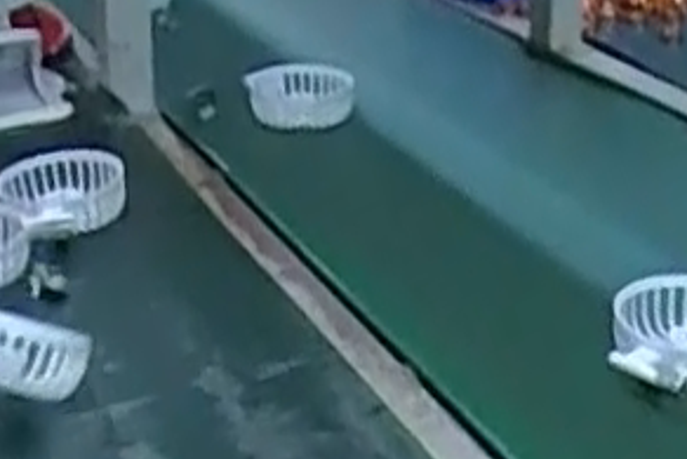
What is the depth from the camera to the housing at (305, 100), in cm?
118.7
